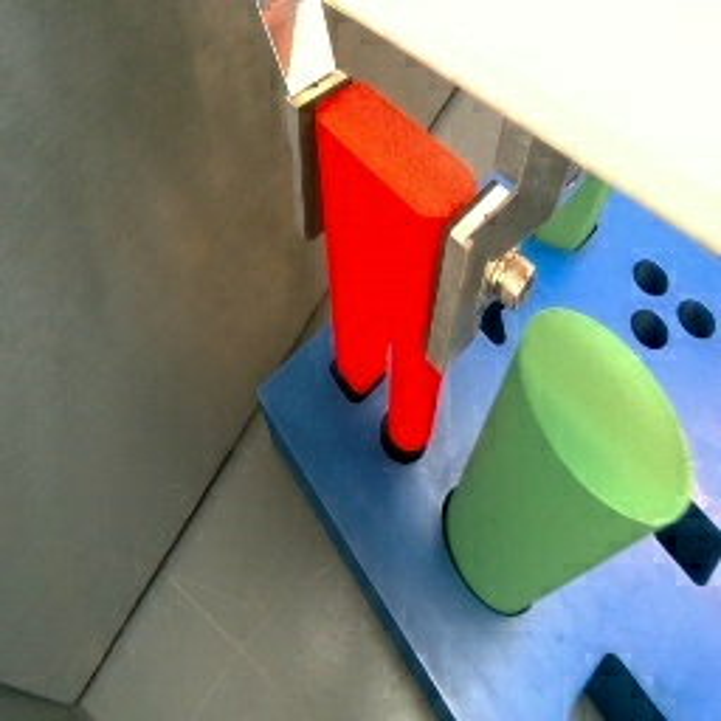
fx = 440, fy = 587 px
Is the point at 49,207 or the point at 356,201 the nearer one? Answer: point at 356,201
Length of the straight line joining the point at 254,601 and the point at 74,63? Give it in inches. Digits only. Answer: 8.2
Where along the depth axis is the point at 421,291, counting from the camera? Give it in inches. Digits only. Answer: 5.0
